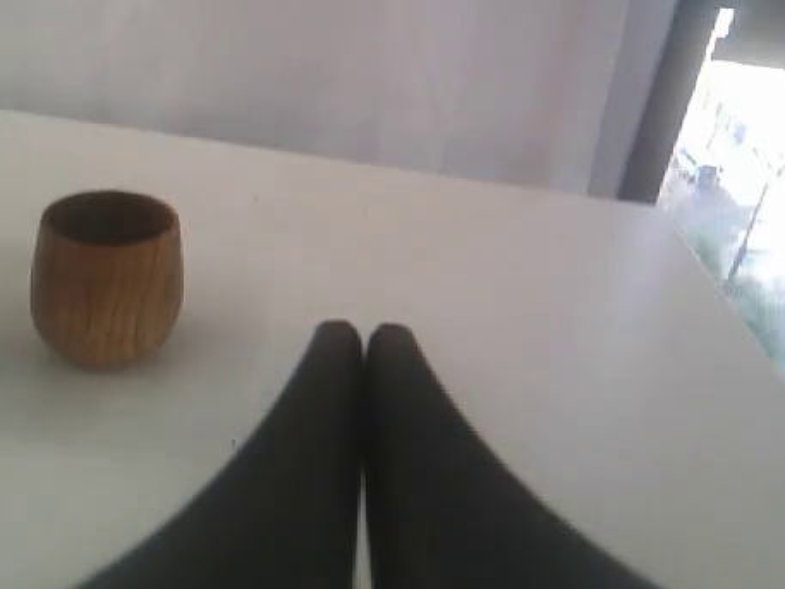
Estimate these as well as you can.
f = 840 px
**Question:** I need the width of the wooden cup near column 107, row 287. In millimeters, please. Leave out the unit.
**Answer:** 74

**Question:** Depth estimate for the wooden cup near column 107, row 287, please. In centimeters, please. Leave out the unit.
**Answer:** 41.5

